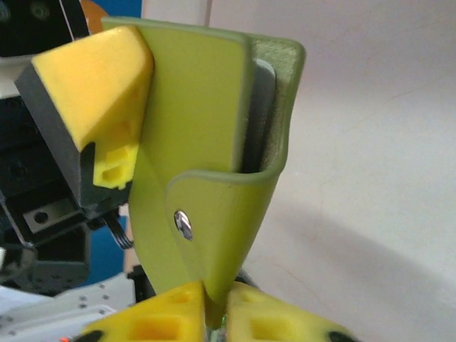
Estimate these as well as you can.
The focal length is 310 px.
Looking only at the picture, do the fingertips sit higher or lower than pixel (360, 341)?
higher
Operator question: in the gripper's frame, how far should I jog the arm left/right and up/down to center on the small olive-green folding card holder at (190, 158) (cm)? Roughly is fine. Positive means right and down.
[-1, -4]
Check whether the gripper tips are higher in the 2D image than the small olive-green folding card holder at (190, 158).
no
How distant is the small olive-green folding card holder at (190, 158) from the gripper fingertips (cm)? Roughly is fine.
4
